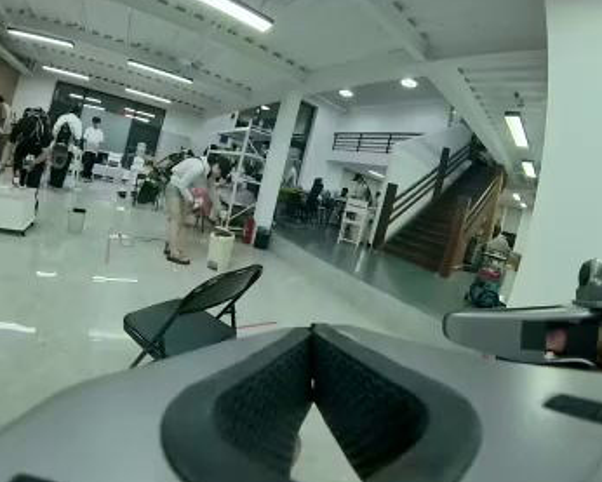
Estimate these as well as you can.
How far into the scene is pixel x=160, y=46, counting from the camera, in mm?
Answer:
3207 mm
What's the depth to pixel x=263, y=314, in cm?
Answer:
223.9 cm
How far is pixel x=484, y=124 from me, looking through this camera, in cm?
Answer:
307.2 cm
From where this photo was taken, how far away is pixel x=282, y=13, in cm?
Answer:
208.2 cm
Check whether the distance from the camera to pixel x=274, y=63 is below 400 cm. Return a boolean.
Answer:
true
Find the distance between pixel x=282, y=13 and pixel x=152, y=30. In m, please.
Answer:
2.164 m
